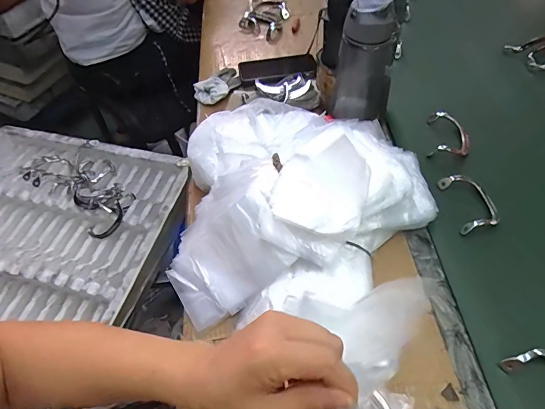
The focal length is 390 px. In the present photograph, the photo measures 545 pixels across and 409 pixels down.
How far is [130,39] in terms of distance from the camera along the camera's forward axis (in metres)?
0.97

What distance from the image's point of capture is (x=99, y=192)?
0.88 m

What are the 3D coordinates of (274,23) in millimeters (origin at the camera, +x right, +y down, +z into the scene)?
(4, -414, 880)

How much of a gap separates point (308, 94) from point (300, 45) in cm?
22.9

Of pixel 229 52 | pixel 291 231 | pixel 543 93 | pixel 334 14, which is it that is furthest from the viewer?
pixel 229 52

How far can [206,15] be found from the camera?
964mm

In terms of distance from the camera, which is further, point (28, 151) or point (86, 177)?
point (28, 151)

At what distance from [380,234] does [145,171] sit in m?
0.63

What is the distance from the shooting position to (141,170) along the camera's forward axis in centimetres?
94.4

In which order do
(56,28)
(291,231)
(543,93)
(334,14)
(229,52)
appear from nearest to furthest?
1. (291,231)
2. (334,14)
3. (543,93)
4. (229,52)
5. (56,28)

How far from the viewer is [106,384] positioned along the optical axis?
0.32 m

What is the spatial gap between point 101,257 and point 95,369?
1.731ft

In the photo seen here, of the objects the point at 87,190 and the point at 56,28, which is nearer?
the point at 87,190

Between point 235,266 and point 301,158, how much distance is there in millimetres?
163

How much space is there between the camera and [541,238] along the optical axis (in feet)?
2.02

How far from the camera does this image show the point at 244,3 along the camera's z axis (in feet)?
3.13

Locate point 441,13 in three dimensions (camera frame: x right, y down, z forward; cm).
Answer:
(39.5, -44.5, 90.0)

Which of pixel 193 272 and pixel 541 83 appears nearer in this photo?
pixel 193 272

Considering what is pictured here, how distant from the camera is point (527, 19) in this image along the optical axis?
2.809ft

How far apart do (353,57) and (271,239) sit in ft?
0.94

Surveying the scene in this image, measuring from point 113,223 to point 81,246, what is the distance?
84mm

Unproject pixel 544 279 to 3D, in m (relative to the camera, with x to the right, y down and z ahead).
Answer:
(0.432, 0.119, 0.611)

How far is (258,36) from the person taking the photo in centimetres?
88.7
